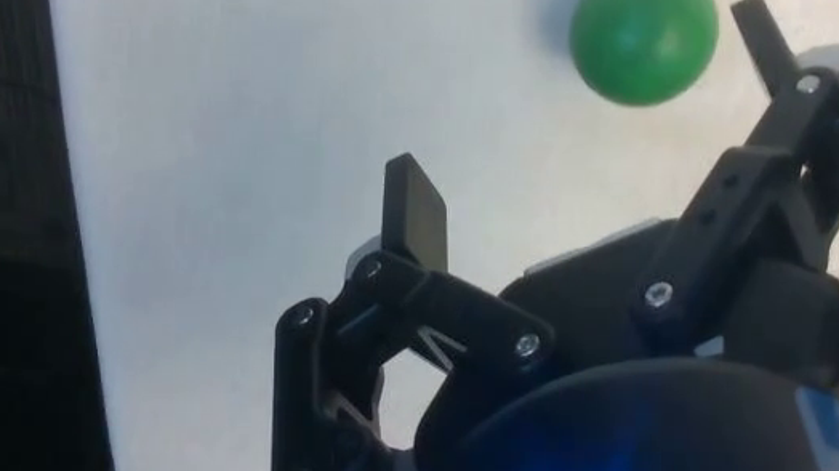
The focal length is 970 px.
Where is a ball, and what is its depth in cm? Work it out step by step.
Location: (646, 31)
Edge pixels: (573, 62), (713, 2)
Apparent span = sqrt((713 - 573)^2 + (62 - 2)^2) = 152 px
Physical span ≈ 4.3 cm
Depth = focal length * physical span / apparent span = 970 * 4.3 / 152 = 27.4 cm
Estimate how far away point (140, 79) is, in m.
0.34
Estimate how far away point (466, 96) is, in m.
0.34
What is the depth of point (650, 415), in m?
0.12
